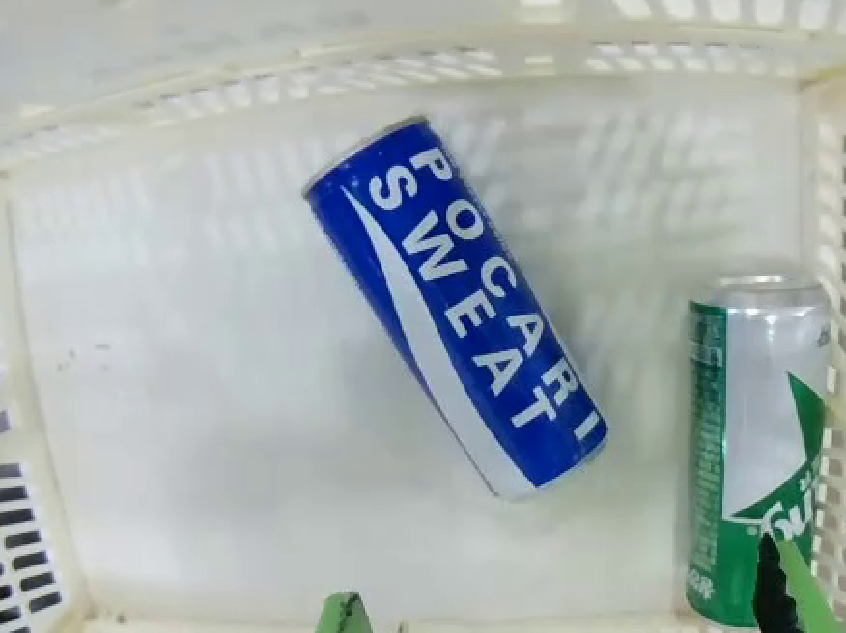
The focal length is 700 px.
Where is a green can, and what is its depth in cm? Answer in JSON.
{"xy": [760, 327], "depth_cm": 22.8}
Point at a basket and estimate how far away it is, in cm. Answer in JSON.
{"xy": [174, 442], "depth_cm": 29.2}
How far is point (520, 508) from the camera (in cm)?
29.9
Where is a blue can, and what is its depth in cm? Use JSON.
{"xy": [423, 253], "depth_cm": 21.5}
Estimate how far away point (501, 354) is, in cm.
22.8
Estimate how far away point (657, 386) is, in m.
0.282
